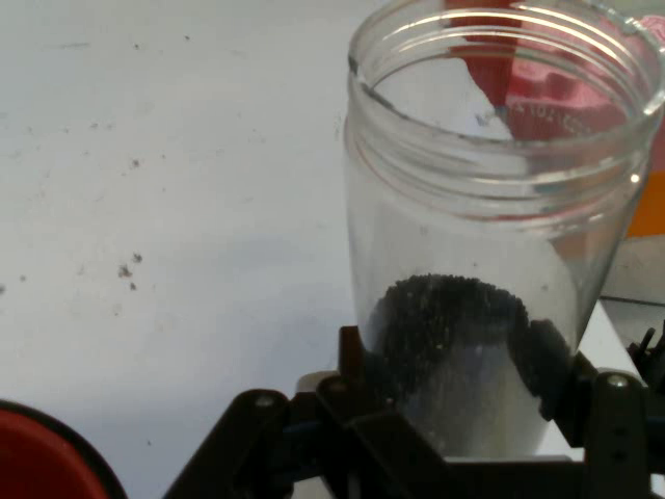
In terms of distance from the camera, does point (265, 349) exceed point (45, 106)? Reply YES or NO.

NO.

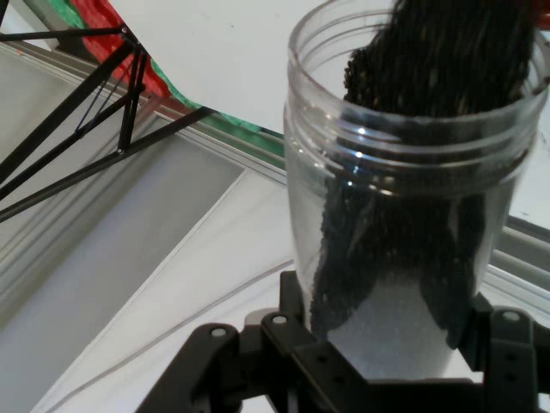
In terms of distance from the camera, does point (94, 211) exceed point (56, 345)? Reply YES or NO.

YES.

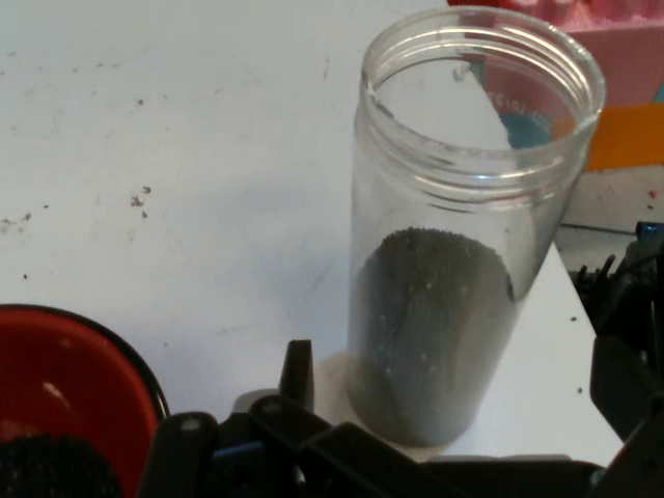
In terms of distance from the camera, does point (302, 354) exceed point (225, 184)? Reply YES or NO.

NO.

